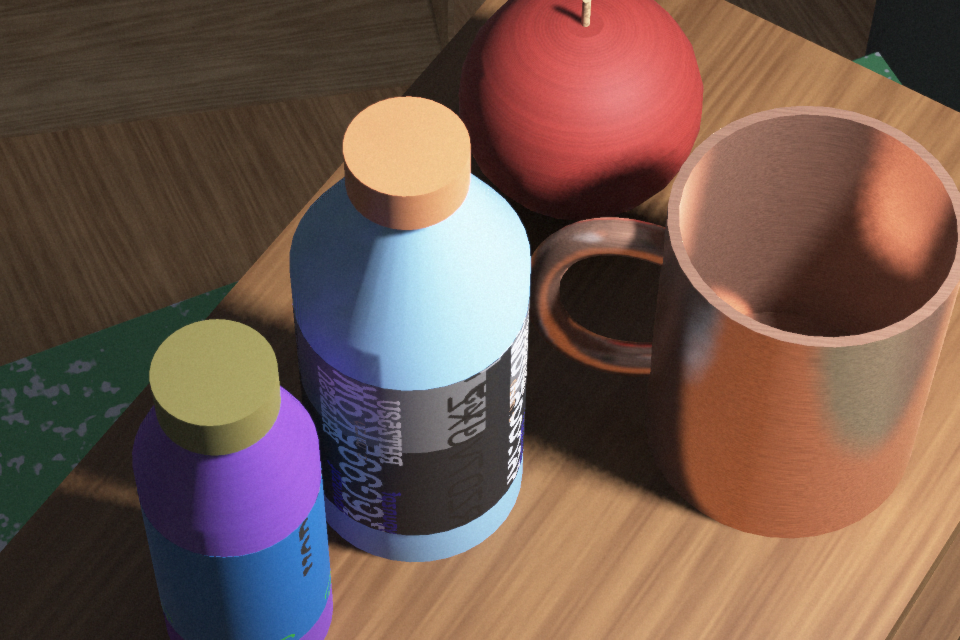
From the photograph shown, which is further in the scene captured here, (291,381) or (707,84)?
(707,84)

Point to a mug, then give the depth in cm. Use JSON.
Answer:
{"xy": [792, 263], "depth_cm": 70.3}

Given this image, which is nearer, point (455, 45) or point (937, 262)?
point (937, 262)

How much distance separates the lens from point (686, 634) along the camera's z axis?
668 millimetres

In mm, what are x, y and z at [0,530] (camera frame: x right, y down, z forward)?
(-251, 110, 1284)

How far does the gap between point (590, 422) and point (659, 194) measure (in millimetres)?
86

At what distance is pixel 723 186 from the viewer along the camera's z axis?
66.3 cm

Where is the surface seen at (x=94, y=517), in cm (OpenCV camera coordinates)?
(-10.8, 5.5, 68.7)

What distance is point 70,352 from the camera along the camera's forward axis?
134.8 cm

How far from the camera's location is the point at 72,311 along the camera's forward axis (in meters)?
2.38

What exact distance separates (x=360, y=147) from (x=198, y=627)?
0.464 feet

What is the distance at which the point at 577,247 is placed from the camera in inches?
25.40

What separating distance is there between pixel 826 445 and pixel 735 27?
195mm

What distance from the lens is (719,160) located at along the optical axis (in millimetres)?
651

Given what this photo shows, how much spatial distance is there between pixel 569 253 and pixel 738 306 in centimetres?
8.9

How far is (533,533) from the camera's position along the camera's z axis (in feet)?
2.25

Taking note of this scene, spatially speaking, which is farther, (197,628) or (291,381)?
(291,381)

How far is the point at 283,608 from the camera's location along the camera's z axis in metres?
0.63
